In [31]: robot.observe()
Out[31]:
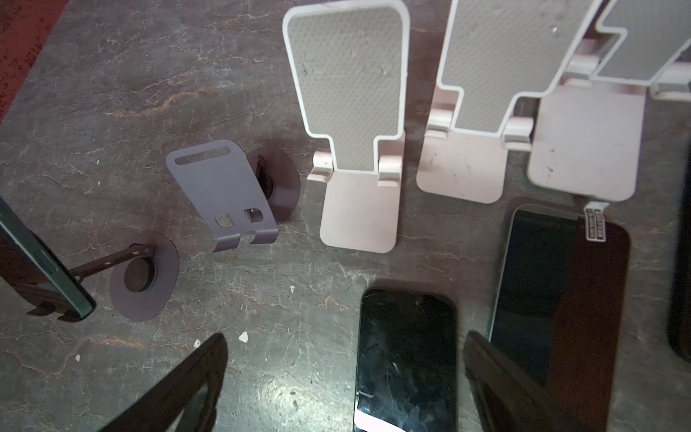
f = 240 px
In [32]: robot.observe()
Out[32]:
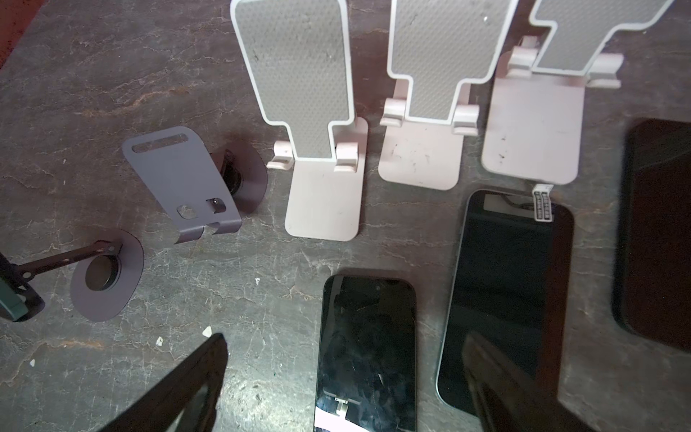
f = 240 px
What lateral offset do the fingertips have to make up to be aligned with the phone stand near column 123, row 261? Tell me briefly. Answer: Estimate: 219 millimetres to the left.
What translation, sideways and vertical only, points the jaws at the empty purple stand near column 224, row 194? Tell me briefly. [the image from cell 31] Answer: Shift 88 millimetres to the left and 13 millimetres up.
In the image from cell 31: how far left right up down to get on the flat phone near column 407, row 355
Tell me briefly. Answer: Slide 51 millimetres to the right and 84 millimetres down.
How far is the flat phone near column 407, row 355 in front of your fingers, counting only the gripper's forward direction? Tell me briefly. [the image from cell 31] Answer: Around 53 millimetres to go.
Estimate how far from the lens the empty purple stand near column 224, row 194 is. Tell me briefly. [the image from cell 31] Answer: 187 millimetres.
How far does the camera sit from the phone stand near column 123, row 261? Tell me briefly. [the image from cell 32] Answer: Somewhere near 247 millimetres.
